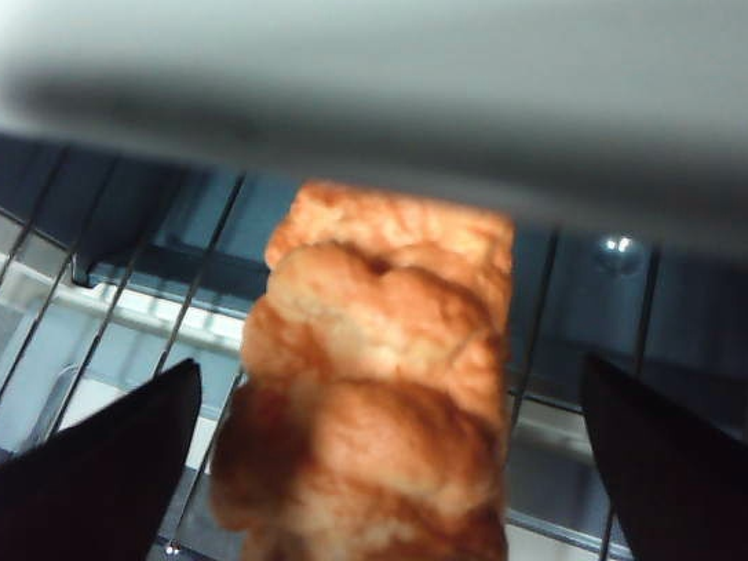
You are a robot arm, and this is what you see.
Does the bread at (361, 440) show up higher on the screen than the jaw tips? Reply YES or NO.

NO

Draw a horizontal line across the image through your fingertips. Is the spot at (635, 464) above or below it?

below

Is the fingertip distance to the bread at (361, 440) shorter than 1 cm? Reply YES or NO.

NO

